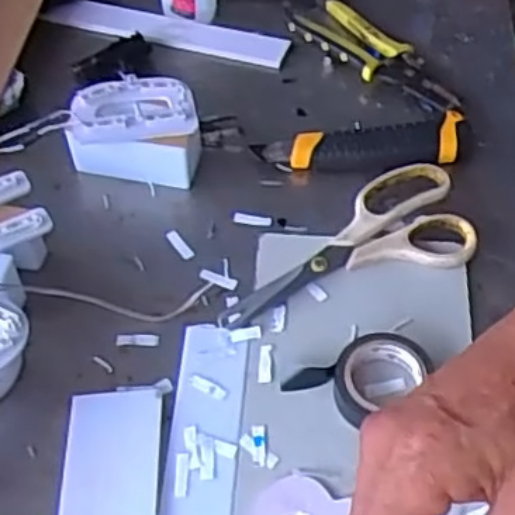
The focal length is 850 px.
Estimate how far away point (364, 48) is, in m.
0.685
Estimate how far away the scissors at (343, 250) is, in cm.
57.3
